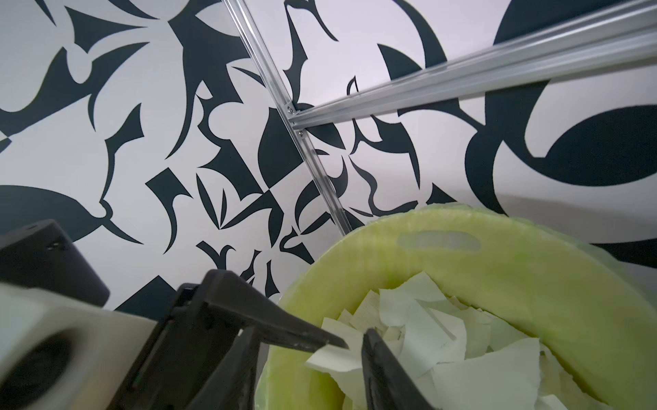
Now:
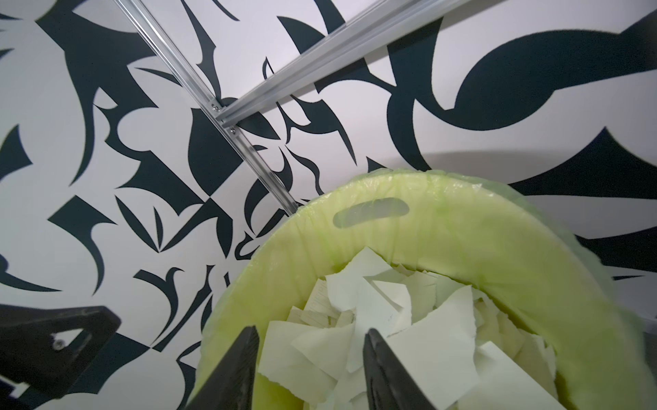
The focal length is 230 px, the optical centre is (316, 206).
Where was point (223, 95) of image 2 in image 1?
[299, 100]
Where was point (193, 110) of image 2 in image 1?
[270, 109]
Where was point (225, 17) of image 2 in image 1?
[325, 36]
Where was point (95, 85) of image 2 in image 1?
[199, 78]
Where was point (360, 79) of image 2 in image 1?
[446, 112]
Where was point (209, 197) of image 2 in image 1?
[269, 189]
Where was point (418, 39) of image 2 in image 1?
[520, 88]
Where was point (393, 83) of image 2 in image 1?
[482, 122]
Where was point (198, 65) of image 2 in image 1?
[284, 70]
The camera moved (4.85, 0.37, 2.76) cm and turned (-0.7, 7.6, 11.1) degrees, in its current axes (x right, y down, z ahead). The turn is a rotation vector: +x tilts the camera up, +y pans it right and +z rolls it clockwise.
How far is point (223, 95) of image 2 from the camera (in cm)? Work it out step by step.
Match in image 1: (299, 100)
Lens distortion: small, but non-square pixels can throw off triangulation
Depth by eye: about 49.9 cm
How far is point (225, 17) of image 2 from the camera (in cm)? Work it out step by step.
Match in image 1: (325, 36)
Lens distortion: small, but non-square pixels can throw off triangulation
Depth by eye: about 33.7 cm
